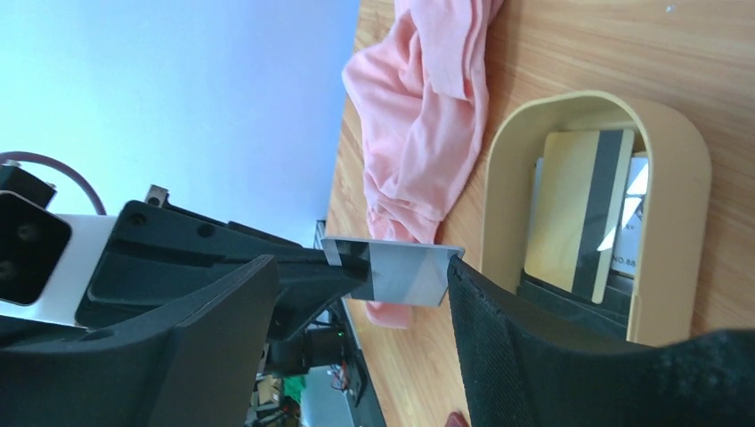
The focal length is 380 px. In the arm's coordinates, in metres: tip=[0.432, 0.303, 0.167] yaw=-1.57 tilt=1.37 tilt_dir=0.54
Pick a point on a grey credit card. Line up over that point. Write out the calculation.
Grey credit card: pixel (407, 279)
Spot straight below the gripper: (589, 261)
Offset right in the picture ≈ -0.019 m
Offset up in the picture ≈ -0.008 m
Picture right, in the arm's axes = (cos(yaw), sin(yaw)) = (cos(-1.57), sin(-1.57)) = (0.001, -1.000)
Picture up, in the arm's axes = (-sin(yaw), cos(yaw)) = (1.000, 0.001)
Move = offset right × picture right + offset up × picture up = -0.019 × (0.001, -1.000) + (-0.008) × (1.000, 0.001) = (-0.008, 0.019) m
Goal = tip + move = (0.432, 0.303) + (-0.008, 0.019) = (0.424, 0.322) m
Distance to move = √((-0.008)² + 0.019²) = 0.021 m
Lined up before moving (within 0.02 m)? 0.021 ≥ 0.02, so no
